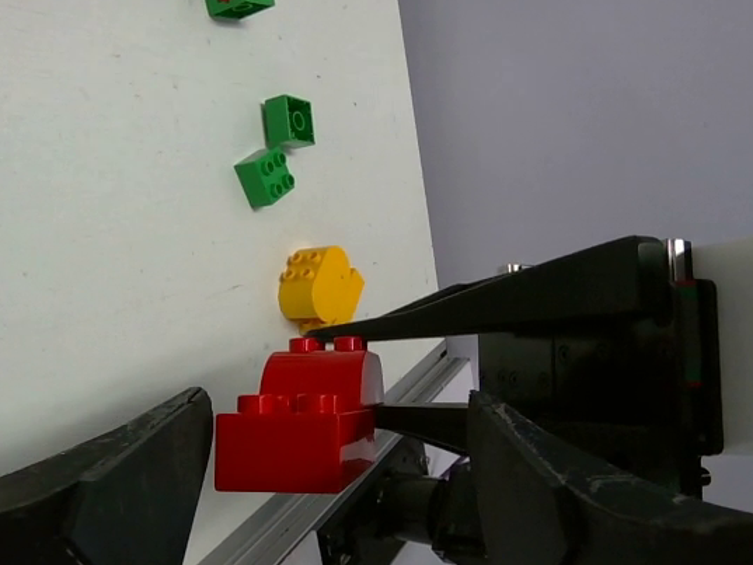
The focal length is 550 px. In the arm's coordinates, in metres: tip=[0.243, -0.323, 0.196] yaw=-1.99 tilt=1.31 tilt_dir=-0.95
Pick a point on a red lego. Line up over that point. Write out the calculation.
Red lego: pixel (300, 436)
Where the gripper would land: (318, 401)
Offset right in the image ~ -0.006 m
Offset up in the image ~ -0.009 m
Image right, in the arm's axes = (cos(yaw), sin(yaw)) = (cos(-1.99), sin(-1.99)) = (-0.407, -0.913)
Image up, in the arm's axes = (-sin(yaw), cos(yaw)) = (0.913, -0.407)
Move = offset right * image right + offset up * image up = -0.006 * (-0.407, -0.913) + (-0.009) * (0.913, -0.407) = (-0.006, 0.009) m
Target = tip + move = (0.243, -0.323) + (-0.006, 0.009) = (0.237, -0.314) m
Distance to move = sqrt((-0.006)**2 + 0.009**2) = 0.011 m
Already lined up (within 0.02 m)? 0.011 < 0.02, so yes
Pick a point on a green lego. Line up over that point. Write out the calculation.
Green lego: pixel (265, 180)
Where the gripper would land: (318, 401)
Offset right in the image ~ 0.157 m (measured in the arm's xy plane; from this camera angle, the point appears left of the landing spot)
Offset up in the image ~ 0.147 m
Image right, in the arm's axes = (cos(yaw), sin(yaw)) = (cos(-1.99), sin(-1.99)) = (-0.407, -0.913)
Image up, in the arm's axes = (-sin(yaw), cos(yaw)) = (0.913, -0.407)
Move = offset right * image right + offset up * image up = 0.157 * (-0.407, -0.913) + 0.147 * (0.913, -0.407) = (0.070, -0.203) m
Target = tip + move = (0.243, -0.323) + (0.070, -0.203) = (0.313, -0.526) m
Distance to move = sqrt(0.070**2 + (-0.203)**2) = 0.215 m
Already lined up (within 0.02 m)? 0.215 >= 0.02, so no
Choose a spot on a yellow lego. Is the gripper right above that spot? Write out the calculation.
Yellow lego: pixel (319, 293)
Where the gripper would land: (318, 401)
Offset right in the image ~ 0.209 m
Offset up in the image ~ 0.076 m
Image right, in the arm's axes = (cos(yaw), sin(yaw)) = (cos(-1.99), sin(-1.99)) = (-0.407, -0.913)
Image up, in the arm's axes = (-sin(yaw), cos(yaw)) = (0.913, -0.407)
Move = offset right * image right + offset up * image up = 0.209 * (-0.407, -0.913) + 0.076 * (0.913, -0.407) = (-0.016, -0.222) m
Target = tip + move = (0.243, -0.323) + (-0.016, -0.222) = (0.227, -0.545) m
Distance to move = sqrt((-0.016)**2 + (-0.222)**2) = 0.223 m
Lined up (within 0.02 m)? 0.223 >= 0.02, so no
